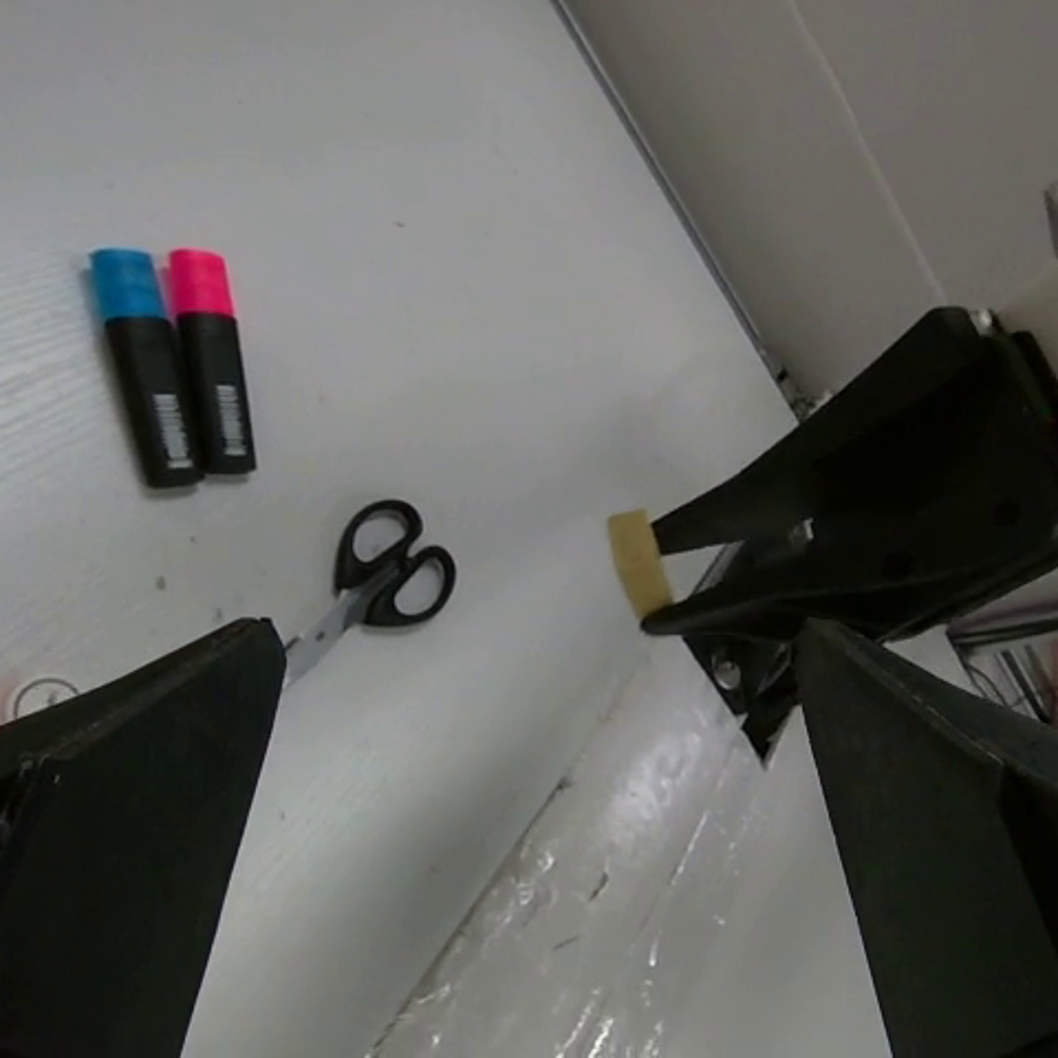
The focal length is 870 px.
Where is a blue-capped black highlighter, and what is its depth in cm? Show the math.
Pixel: (139, 331)
Edge pixels: (118, 249), (180, 486)
Apparent size = √((180 − 118)² + (486 − 249)²) = 245 px
Actual size ≈ 10.6 cm
Distance = focal length × actual size ÷ apparent size = 870 × 10.6 ÷ 245 = 37.6 cm
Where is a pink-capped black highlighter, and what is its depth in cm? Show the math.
Pixel: (199, 276)
Edge pixels: (194, 249), (233, 473)
Apparent size = √((233 − 194)² + (473 − 249)²) = 227 px
Actual size ≈ 10.6 cm
Distance = focal length × actual size ÷ apparent size = 870 × 10.6 ÷ 227 = 40.6 cm
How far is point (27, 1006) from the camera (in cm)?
8.2
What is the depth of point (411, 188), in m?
0.527
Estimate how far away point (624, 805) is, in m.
0.498
